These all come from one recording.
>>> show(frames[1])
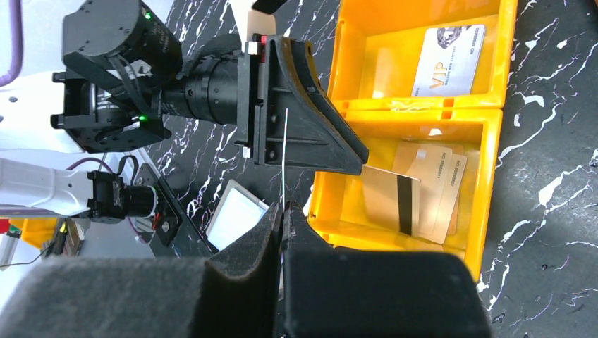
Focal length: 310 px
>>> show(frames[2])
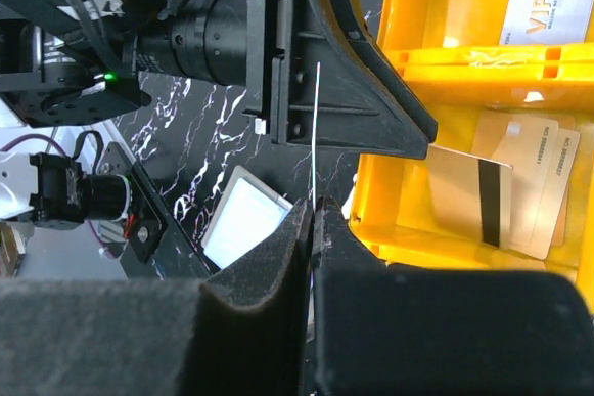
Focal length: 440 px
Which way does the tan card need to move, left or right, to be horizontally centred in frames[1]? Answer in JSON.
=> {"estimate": "left"}
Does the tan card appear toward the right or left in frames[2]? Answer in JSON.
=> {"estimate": "right"}
